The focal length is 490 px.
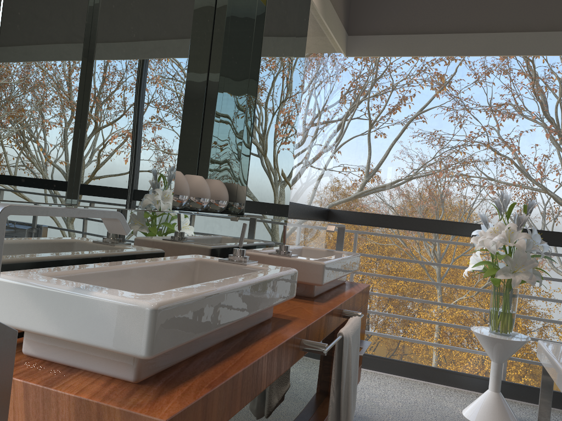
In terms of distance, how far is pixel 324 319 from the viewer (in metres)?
1.55

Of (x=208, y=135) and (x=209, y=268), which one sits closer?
(x=209, y=268)

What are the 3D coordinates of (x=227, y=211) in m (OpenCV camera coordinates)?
(-0.22, 0.03, 2.01)

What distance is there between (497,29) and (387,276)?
4799 mm

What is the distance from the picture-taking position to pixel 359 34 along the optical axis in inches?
137

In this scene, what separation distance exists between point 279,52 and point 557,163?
3572 mm

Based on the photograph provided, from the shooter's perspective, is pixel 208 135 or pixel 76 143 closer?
pixel 76 143

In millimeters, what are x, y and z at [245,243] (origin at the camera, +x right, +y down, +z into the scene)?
(-153, 162, 2072)

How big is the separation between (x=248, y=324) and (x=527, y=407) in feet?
8.22

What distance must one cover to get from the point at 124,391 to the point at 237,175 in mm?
1308

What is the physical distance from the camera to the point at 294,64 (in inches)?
96.4

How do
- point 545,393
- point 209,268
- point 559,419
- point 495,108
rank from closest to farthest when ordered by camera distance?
1. point 209,268
2. point 545,393
3. point 559,419
4. point 495,108

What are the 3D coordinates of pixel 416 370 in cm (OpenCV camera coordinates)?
(91, 111, 327)

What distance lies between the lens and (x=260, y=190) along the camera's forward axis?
84.1 inches

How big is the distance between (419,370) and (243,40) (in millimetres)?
2430

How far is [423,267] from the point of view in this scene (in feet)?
111

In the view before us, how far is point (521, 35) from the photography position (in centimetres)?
312

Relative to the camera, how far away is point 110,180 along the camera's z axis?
1.20 meters

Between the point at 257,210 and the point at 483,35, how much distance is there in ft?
6.94

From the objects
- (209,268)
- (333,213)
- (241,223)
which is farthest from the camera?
(333,213)

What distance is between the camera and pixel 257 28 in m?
2.01

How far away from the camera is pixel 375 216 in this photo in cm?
340

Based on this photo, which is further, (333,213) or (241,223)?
(333,213)
